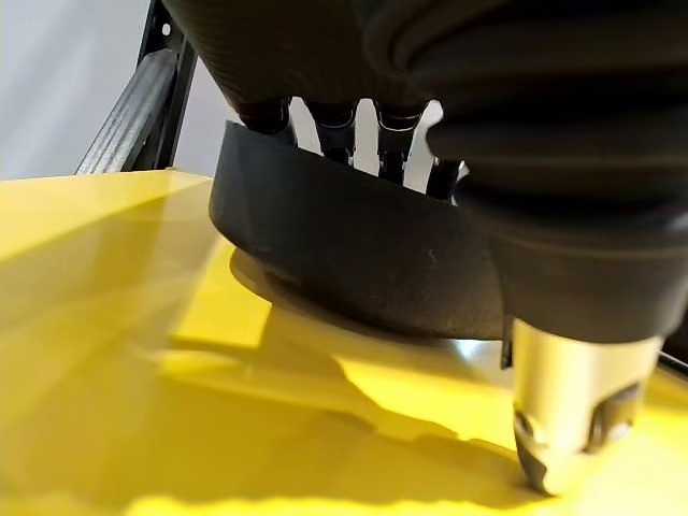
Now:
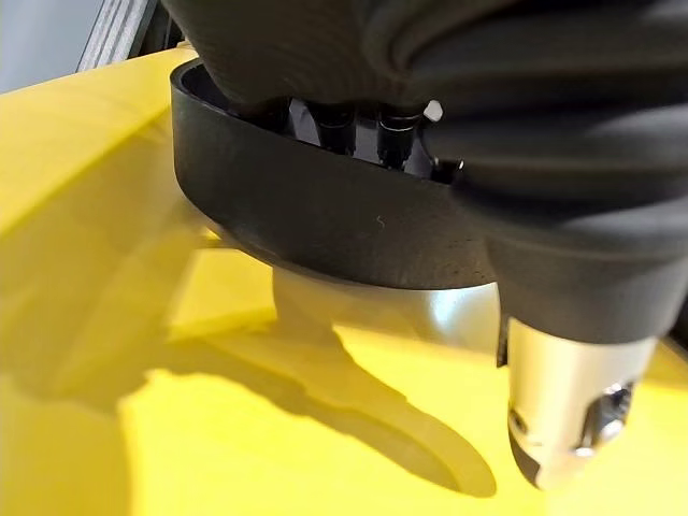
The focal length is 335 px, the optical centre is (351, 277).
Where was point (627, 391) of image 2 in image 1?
on the gripper
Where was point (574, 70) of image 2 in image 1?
on the gripper
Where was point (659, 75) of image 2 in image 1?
on the gripper
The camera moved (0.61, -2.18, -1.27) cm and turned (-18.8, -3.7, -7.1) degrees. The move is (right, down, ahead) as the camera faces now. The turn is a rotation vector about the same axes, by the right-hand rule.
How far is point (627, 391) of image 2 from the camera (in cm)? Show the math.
Match in image 1: it moves with the camera, so can't triangulate
Depth by eye ≈ 6.2 cm
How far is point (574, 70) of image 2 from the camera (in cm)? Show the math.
Match in image 1: it moves with the camera, so can't triangulate
Depth by eye ≈ 4.2 cm
